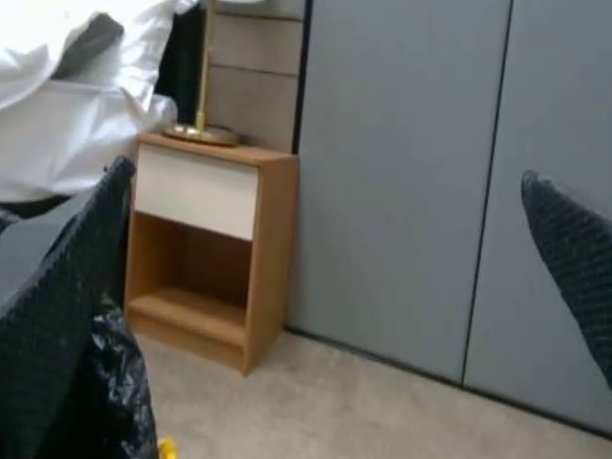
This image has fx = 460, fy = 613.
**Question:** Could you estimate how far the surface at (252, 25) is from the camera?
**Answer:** Around 1.33 m.

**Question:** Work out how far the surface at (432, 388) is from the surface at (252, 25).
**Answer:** Around 0.92 m.

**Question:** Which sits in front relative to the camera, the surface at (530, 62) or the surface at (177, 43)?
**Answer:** The surface at (530, 62).

